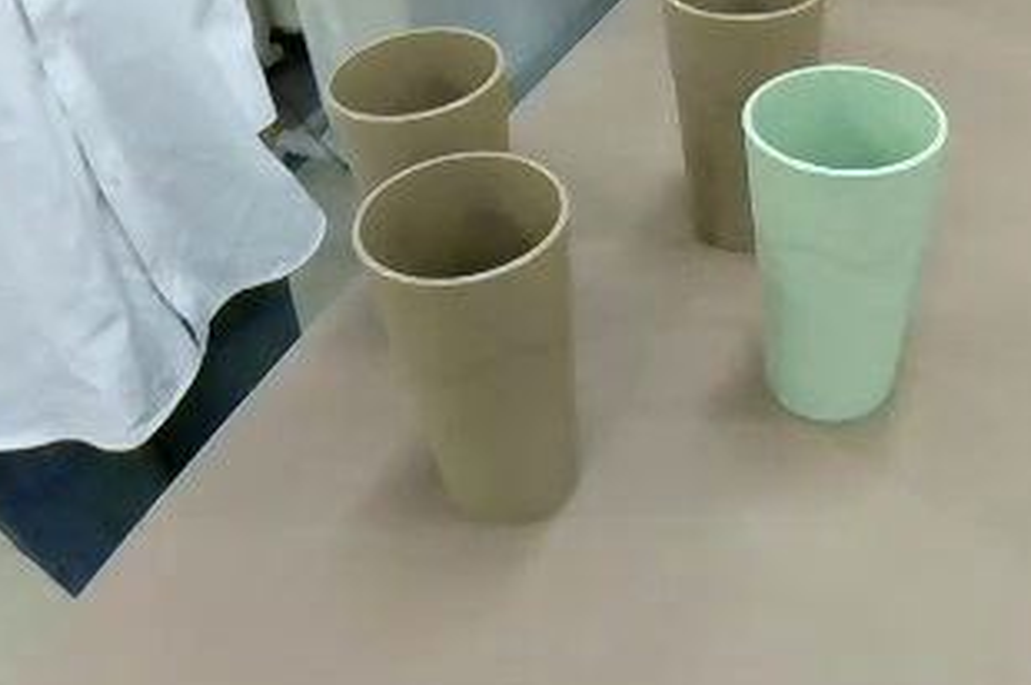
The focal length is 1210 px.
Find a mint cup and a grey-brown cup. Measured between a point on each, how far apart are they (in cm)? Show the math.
Mint cup: pixel (849, 251), depth ≈ 51.1 cm
Grey-brown cup: pixel (457, 241), depth ≈ 52.3 cm
Gap across the image ≈ 17.1 cm
Depth gap = 52.3 - 51.1 = 1.2 cm
Distance = √(gap across the image² + depth gap²) = √(17.1² + 1.2²) = 17.1 cm
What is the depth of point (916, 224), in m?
0.51
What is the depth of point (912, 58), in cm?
84.0
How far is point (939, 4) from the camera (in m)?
0.89
